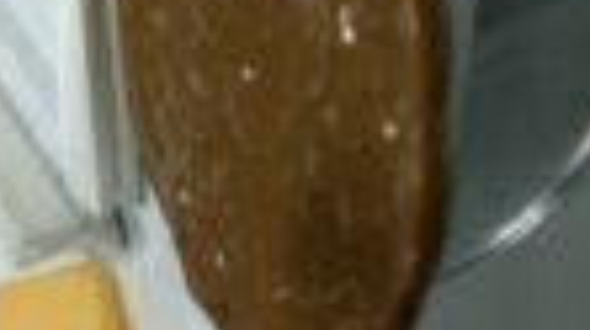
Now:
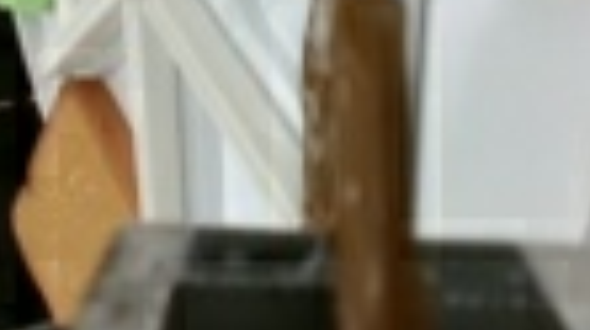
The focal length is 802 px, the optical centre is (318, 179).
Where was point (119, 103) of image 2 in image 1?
out of view
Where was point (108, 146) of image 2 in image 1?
out of view
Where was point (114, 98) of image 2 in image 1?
out of view
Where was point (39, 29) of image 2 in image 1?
out of view
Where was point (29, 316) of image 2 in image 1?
out of view
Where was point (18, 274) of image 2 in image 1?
out of view
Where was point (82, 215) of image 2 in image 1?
out of view
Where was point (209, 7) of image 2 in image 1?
out of view
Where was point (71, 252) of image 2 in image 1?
out of view
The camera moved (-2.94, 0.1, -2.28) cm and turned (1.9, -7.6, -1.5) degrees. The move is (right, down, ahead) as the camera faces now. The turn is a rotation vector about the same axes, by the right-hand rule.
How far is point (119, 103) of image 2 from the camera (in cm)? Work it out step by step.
In image 1: out of view, so can't triangulate
Depth ~ 27.9 cm
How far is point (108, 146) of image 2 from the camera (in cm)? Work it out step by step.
In image 1: out of view, so can't triangulate
Depth ~ 27.4 cm
